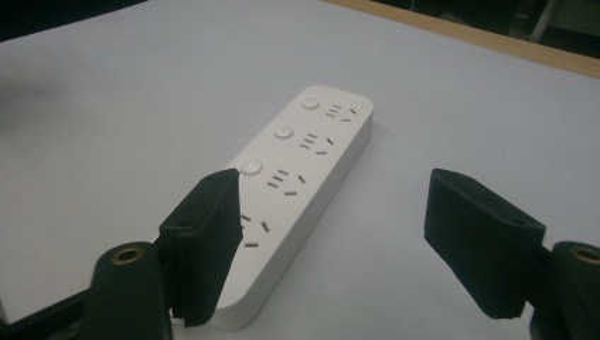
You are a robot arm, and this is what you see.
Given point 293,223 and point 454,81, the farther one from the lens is point 454,81.
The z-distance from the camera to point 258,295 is 16.7 cm.
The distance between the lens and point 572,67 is 36.2 cm.
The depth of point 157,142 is 28.7 cm.
